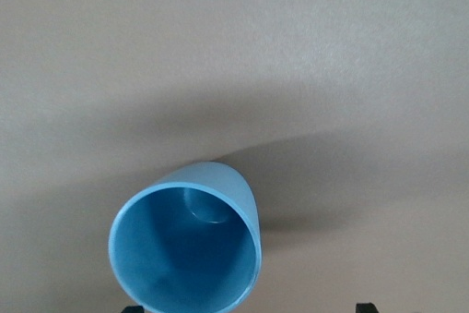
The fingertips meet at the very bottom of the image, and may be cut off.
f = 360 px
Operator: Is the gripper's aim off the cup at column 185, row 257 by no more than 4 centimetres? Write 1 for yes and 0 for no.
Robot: 0
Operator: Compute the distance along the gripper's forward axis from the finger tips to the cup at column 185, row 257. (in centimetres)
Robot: The cup at column 185, row 257: 8.3 centimetres.
